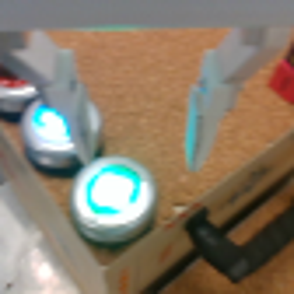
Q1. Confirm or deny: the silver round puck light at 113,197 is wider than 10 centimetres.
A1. Nope

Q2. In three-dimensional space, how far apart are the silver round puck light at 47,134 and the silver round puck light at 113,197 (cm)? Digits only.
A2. 7.6

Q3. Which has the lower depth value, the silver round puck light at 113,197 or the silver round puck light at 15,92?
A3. silver round puck light at 113,197

